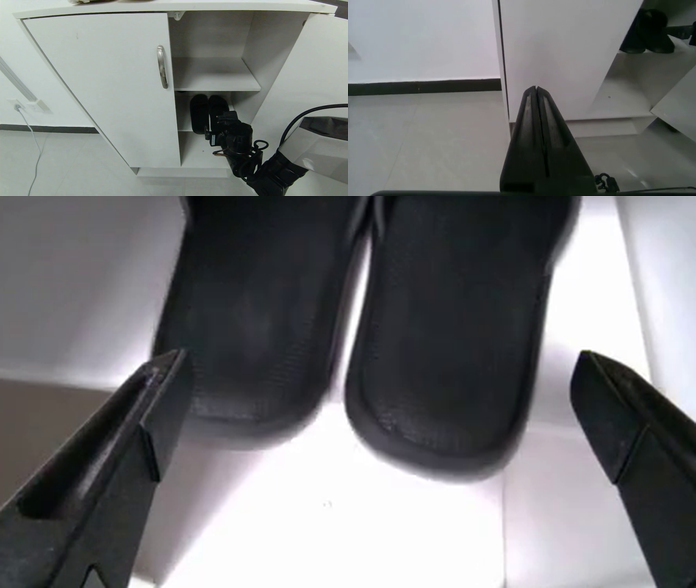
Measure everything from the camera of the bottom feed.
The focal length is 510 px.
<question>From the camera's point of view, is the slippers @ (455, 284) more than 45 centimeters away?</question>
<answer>No.</answer>
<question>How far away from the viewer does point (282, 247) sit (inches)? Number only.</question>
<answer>8.3</answer>
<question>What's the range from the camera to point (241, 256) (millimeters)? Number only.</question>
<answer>211</answer>
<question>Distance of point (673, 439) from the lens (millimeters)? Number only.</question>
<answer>90</answer>
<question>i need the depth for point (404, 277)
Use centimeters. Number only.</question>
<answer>20.0</answer>
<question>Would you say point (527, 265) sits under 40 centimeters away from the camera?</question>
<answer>Yes.</answer>
